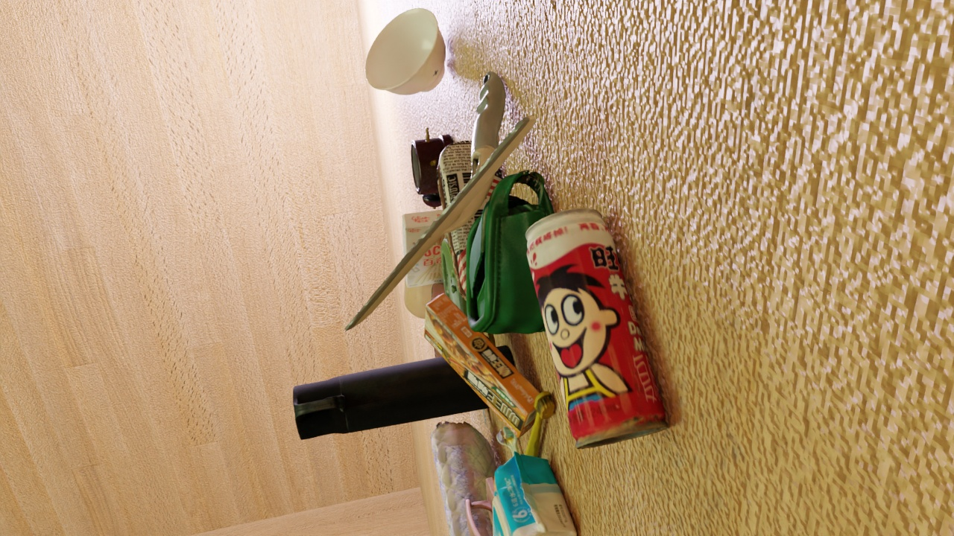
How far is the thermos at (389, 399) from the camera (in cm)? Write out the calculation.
Edge pixels: (294, 413), (466, 382)
Physical span across the line of sight ~ 19.3 cm
Apparent span = sqrt((466 - 294)**2 + (413 - 382)**2) = 175 px
Focal length ~ 680 px
Distance = focal length * physical span / apparent span = 680 * 19.3 / 175 = 75.0 cm
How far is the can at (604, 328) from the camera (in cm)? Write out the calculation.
Edge pixels: (561, 211), (621, 441)
Physical span across the line of sight ~ 13.9 cm
Apparent span = sqrt((621 - 561)**2 + (441 - 211)**2) = 238 px
Distance = focal length * physical span / apparent span = 680 * 13.9 / 238 = 39.7 cm
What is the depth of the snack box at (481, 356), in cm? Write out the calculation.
Edge pixels: (426, 306), (533, 420)
Physical span across the line of sight ~ 16.1 cm
Apparent span = sqrt((533 - 426)**2 + (420 - 306)**2) = 156 px
Distance = focal length * physical span / apparent span = 680 * 16.1 / 156 = 70.2 cm
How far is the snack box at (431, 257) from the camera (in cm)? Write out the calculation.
Edge pixels: (421, 212), (424, 286)
Physical span across the line of sight ~ 10.6 cm
Apparent span = sqrt((424 - 421)**2 + (286 - 212)**2) = 74 px
Distance = focal length * physical span / apparent span = 680 * 10.6 / 74 = 97.4 cm
